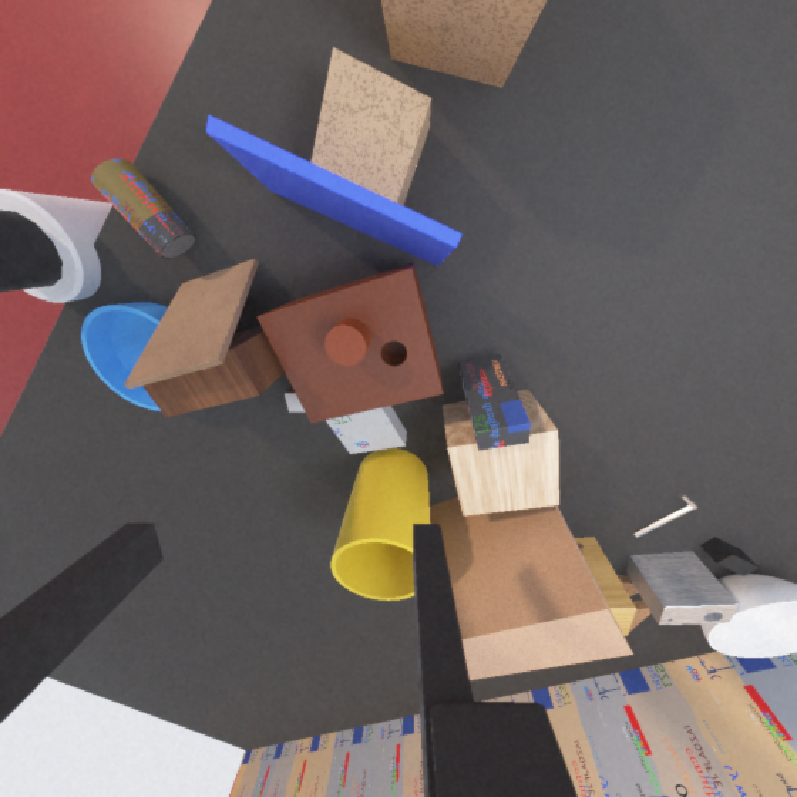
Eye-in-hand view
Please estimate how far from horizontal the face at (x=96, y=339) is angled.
85°
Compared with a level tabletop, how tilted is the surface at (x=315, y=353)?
0°
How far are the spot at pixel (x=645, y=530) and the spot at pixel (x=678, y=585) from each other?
3 inches
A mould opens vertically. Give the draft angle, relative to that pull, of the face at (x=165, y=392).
90°
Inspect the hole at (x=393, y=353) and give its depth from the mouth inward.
1 inch
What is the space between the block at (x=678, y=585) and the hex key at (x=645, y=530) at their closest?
2 inches
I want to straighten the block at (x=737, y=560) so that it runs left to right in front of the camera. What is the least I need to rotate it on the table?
27°
